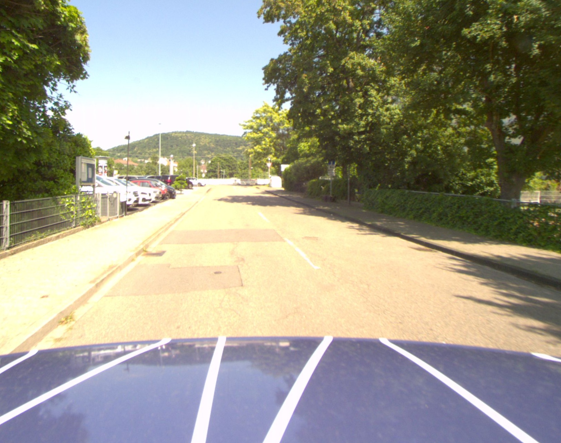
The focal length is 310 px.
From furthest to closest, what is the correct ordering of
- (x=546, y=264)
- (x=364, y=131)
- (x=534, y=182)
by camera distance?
(x=364, y=131), (x=534, y=182), (x=546, y=264)

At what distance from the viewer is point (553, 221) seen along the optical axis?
688 inches

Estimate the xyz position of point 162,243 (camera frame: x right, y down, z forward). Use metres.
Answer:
(-3.19, 0.61, 8.11)

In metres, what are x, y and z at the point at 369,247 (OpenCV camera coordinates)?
(2.69, 0.77, 10.92)

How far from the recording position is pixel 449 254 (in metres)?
9.68

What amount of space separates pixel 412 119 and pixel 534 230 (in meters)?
3.75

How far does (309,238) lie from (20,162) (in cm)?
875

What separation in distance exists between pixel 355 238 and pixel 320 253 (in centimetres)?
355

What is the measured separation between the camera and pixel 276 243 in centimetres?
1037

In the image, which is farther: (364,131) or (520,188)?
(364,131)

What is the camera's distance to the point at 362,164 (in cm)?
1587

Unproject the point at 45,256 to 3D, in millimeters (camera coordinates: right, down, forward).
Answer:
(-4817, 763, 5802)

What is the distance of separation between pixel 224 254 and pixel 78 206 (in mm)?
4166

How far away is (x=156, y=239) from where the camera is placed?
26.7ft

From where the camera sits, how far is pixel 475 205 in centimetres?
1677

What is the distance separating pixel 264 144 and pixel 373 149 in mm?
34775

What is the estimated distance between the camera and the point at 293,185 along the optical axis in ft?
107

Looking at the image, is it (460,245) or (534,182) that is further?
(460,245)

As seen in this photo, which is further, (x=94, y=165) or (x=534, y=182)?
(x=534, y=182)

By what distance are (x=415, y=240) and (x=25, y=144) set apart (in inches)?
447

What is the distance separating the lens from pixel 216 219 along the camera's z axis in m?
12.8

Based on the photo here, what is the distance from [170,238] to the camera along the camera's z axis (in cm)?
866

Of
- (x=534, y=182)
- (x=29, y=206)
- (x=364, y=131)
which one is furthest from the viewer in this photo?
(x=364, y=131)
